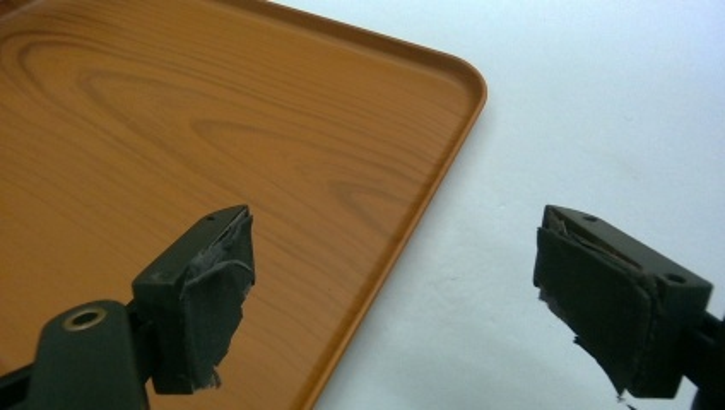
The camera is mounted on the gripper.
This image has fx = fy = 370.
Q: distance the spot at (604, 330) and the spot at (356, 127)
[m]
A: approx. 0.172 meters
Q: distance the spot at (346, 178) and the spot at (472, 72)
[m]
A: approx. 0.109 meters
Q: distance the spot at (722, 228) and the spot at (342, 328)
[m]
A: approx. 0.192 meters
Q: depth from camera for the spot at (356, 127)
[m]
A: approx. 0.222 meters
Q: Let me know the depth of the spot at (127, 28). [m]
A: approx. 0.286 meters
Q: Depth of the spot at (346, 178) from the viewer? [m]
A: approx. 0.201 meters
